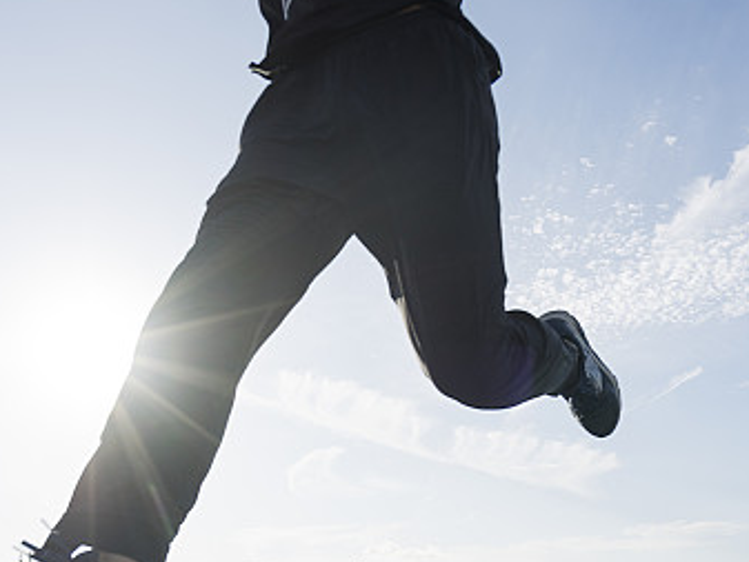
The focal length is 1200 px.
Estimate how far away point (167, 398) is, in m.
1.352
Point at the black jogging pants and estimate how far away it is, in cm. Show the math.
Position in the image: (285, 229)
Opposite edges: (72, 545), (490, 74)
Span in pixels = √((490 − 72)² + (545 − 74)²) = 630 px
True span ≈ 78.2 cm
Distance = focal length × true span / span in pixels = 1200 × 78.2 / 630 = 149.0 cm
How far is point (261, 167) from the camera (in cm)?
147.3
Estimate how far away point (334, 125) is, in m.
1.492
